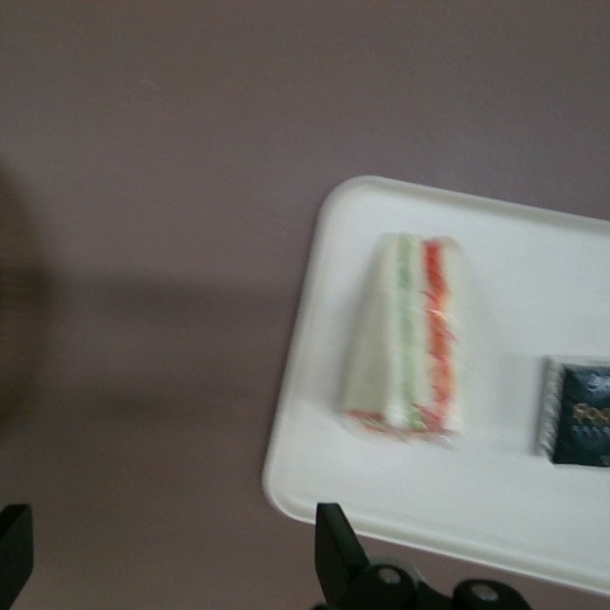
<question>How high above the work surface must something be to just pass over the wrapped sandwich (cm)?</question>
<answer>Around 4.6 centimeters</answer>
